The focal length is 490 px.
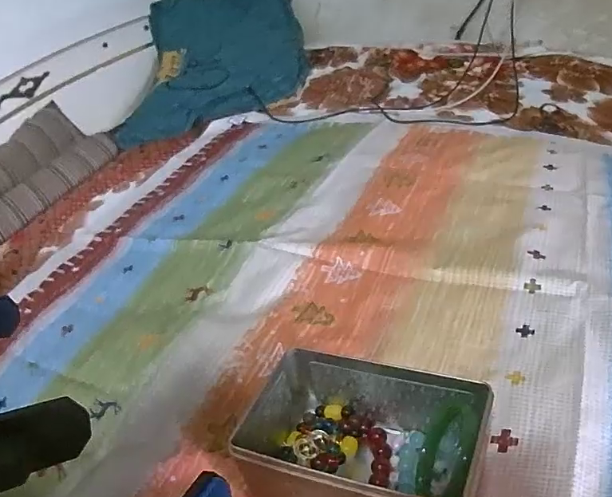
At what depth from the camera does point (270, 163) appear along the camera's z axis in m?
0.754

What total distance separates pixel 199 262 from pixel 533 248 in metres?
0.364

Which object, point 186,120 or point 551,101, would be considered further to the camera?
point 186,120

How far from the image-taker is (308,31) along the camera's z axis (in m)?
1.226

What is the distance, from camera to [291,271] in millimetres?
505

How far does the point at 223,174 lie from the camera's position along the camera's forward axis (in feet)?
2.490

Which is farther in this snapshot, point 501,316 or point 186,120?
point 186,120

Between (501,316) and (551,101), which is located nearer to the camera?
(501,316)

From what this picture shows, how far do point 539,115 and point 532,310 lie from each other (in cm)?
53.6

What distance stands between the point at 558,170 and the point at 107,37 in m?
1.086

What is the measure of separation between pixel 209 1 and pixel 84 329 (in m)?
1.029

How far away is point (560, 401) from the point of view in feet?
1.023

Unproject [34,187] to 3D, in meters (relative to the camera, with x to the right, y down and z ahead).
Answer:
(-0.512, -0.136, 0.815)

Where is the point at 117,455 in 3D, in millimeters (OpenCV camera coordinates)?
(-154, 148, 339)

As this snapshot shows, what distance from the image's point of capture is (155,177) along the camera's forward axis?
2.682ft

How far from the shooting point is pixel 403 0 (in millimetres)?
1057

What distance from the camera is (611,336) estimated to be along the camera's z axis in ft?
1.150

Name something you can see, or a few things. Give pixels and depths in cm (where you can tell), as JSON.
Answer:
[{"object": "green bangle", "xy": [452, 443]}, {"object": "teal garment", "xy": [223, 57], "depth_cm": 107.1}, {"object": "light blue bead bracelet", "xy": [408, 459]}, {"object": "mixed coloured bead strand", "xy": [319, 435]}]
